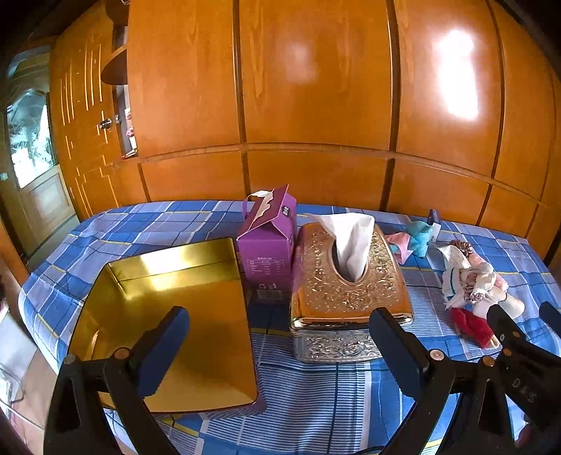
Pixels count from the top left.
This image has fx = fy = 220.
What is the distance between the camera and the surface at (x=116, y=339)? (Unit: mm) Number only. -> 246
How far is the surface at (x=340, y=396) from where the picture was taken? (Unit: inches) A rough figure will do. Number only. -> 7
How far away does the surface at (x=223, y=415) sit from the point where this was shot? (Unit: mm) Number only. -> 160
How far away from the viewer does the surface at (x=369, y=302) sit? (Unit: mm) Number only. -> 176
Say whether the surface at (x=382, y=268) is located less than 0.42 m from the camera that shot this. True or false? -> true
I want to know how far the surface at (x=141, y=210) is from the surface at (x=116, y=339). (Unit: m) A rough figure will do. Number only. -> 0.50
